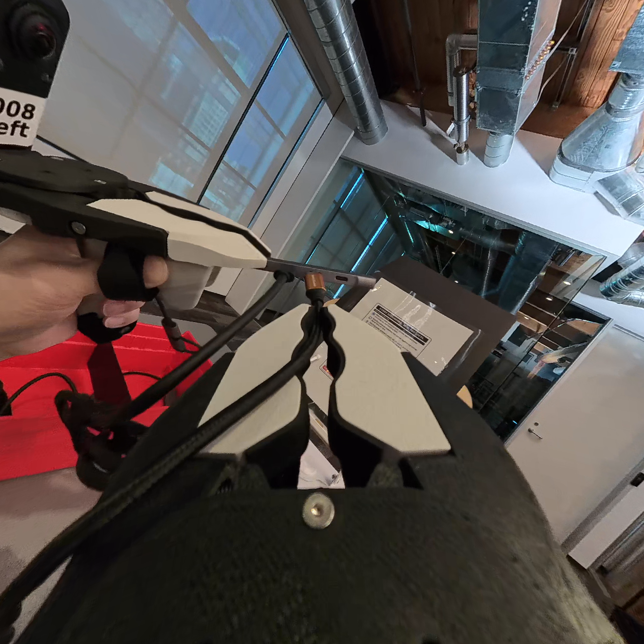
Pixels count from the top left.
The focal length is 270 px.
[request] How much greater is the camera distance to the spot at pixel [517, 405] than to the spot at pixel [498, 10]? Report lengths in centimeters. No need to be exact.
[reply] By about 196 cm.
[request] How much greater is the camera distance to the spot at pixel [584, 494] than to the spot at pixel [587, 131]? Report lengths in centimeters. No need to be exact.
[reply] By about 107 cm.
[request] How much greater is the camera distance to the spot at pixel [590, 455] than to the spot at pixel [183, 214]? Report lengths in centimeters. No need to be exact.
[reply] By about 277 cm.
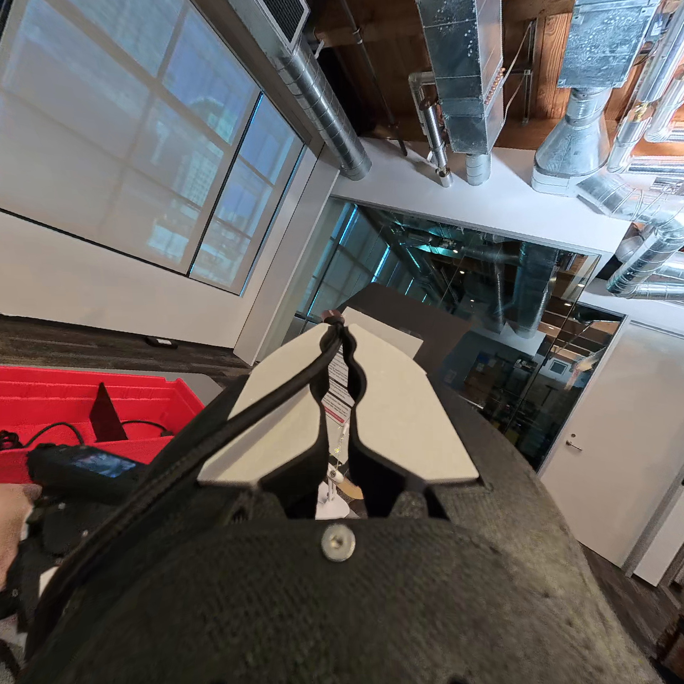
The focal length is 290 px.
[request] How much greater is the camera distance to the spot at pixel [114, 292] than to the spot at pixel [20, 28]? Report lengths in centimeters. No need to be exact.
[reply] By about 86 cm.
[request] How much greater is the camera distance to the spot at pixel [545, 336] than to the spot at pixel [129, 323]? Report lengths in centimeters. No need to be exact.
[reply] By about 131 cm.
